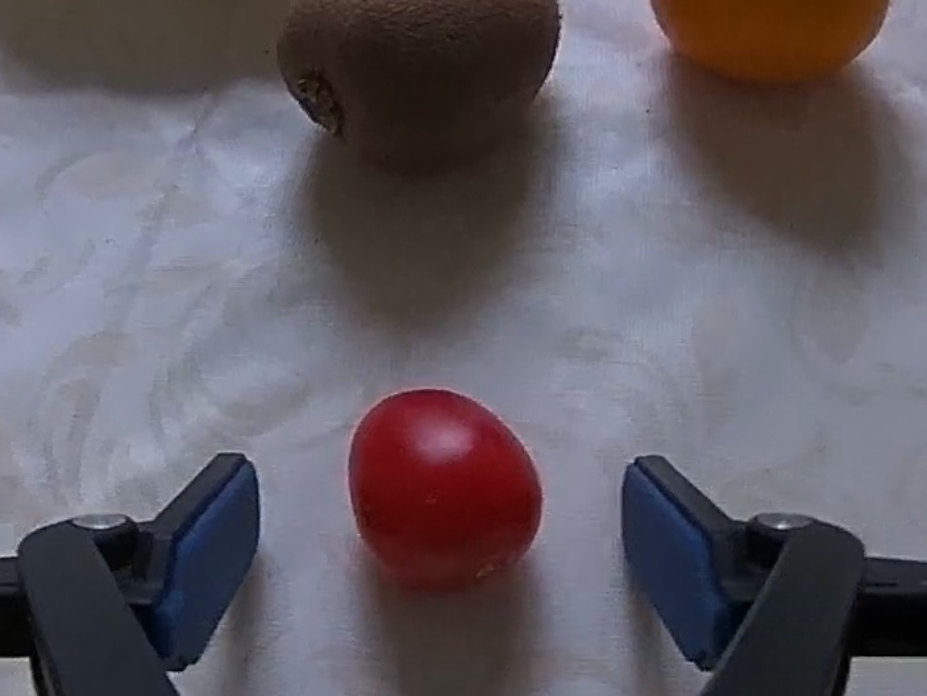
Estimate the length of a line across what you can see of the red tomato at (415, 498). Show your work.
True size ≈ 2.6 cm
Edge pixels: (357, 528), (523, 445)
Size in the image = √((523 − 357)² + (528 − 445)²) = 186 px
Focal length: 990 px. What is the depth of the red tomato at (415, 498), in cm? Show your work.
Depth = focal length × true size / size in the image = 990 × 2.6 / 186 = 13.8 cm
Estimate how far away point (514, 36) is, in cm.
18.9
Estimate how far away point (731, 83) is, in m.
0.219
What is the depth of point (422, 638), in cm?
14.8
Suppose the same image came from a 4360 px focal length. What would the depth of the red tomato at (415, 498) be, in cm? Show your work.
Depth = focal length × true size / size in the image = 4360 × 2.6 / 186 = 60.9 cm
